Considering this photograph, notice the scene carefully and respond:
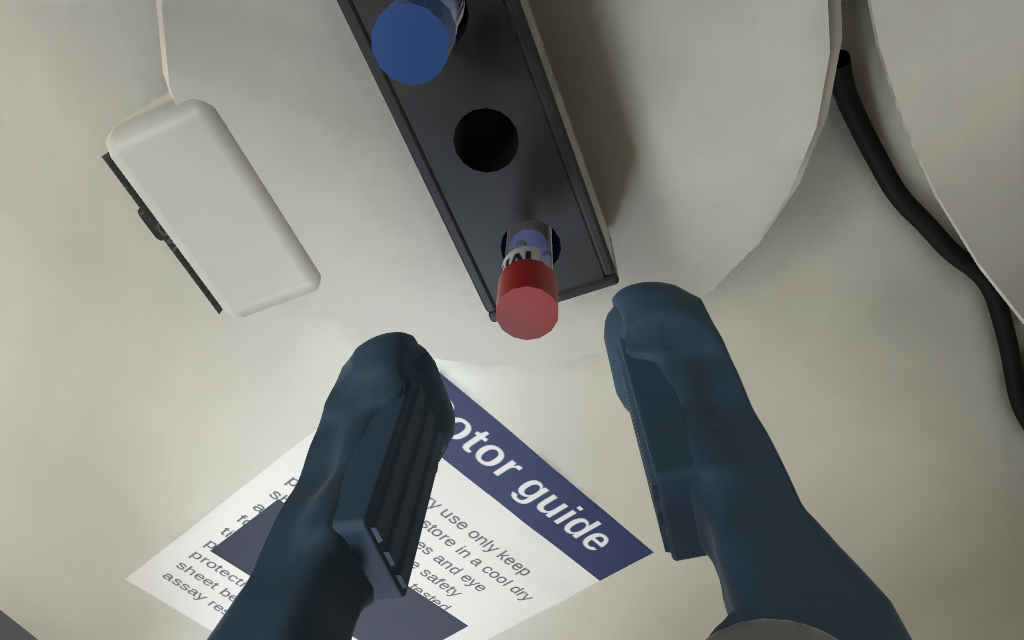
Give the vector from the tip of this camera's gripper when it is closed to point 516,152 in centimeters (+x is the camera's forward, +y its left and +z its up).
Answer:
(2.4, 0.2, 4.3)

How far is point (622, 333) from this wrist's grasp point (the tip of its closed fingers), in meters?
0.021

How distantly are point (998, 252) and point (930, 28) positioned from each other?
4.8 cm

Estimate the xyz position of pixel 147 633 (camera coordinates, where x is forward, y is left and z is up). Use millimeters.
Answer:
(372, 192, -165)

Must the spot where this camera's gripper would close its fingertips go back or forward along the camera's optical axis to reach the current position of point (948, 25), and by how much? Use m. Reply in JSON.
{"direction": "forward", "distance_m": 0.022}

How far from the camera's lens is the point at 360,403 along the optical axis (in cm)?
11.0

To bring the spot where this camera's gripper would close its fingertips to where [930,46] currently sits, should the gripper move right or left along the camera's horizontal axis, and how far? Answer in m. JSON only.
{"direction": "right", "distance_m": 0.084}

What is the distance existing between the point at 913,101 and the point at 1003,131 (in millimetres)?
19

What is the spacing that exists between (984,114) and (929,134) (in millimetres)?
11

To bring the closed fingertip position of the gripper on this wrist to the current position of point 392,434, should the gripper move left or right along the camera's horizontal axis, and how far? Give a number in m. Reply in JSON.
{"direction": "left", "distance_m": 0.020}

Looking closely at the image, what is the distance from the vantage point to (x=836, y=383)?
0.268 m

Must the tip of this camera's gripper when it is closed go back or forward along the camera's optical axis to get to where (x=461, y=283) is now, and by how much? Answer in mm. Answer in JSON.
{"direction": "forward", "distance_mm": 69}

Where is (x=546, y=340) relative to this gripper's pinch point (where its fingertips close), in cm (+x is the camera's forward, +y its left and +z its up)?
(7.8, -0.7, 0.2)

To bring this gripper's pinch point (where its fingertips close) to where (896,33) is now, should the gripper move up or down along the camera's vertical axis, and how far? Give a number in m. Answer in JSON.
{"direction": "up", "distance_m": 0.067}

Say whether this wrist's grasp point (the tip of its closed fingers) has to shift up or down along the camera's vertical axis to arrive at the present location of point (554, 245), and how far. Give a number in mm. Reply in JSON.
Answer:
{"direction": "up", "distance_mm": 25}

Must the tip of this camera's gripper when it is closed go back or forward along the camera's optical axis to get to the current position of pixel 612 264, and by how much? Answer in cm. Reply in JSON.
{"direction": "forward", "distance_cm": 3.7}

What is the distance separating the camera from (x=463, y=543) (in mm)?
324

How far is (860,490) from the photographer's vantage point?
0.298 m

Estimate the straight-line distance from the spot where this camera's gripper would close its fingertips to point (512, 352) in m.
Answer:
0.081

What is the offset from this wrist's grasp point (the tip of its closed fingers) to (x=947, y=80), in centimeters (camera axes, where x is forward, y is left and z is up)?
(2.4, -8.8, 5.8)
